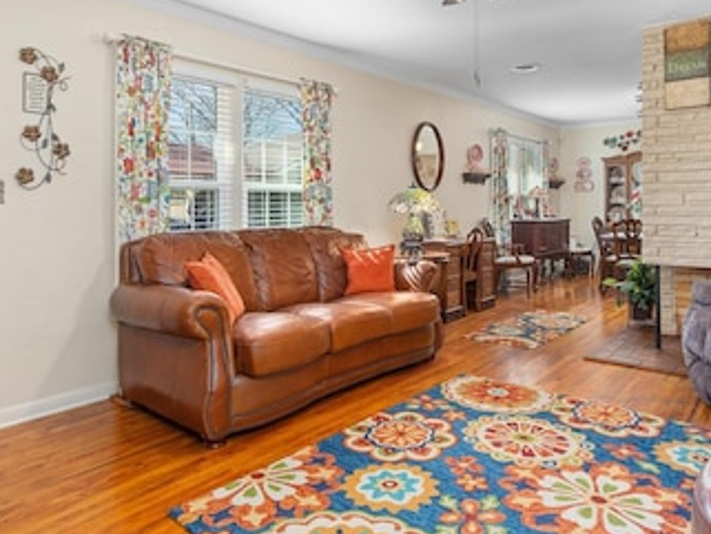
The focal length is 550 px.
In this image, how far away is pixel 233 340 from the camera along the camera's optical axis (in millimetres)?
2776

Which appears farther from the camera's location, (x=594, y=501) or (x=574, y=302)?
(x=574, y=302)

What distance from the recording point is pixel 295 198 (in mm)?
4581

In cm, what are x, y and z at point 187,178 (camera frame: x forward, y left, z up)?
(380, 117, 64)

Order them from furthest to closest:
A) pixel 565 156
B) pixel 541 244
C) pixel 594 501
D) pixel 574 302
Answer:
1. pixel 565 156
2. pixel 541 244
3. pixel 574 302
4. pixel 594 501

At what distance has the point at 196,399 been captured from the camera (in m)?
2.72

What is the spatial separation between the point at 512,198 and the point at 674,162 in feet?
12.7

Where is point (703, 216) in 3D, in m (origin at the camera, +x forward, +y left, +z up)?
(4.01, -2.54, 0.40)

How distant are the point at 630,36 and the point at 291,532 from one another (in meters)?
4.36

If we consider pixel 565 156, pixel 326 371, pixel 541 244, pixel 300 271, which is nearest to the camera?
pixel 326 371

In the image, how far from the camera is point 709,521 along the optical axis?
1.23 m

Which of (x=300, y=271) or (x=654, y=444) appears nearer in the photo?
(x=654, y=444)

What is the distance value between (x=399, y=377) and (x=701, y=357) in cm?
171

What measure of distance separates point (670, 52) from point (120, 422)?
444 cm

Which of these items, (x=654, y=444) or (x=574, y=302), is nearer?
(x=654, y=444)

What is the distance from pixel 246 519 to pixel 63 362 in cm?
172

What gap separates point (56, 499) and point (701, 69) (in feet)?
15.2

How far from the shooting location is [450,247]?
536 cm

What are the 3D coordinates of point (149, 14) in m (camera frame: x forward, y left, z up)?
(3.38, 1.32, 1.63)

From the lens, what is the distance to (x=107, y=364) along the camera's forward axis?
135 inches

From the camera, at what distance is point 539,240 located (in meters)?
7.67

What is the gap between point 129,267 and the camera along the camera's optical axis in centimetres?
327

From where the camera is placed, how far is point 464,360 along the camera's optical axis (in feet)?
13.4
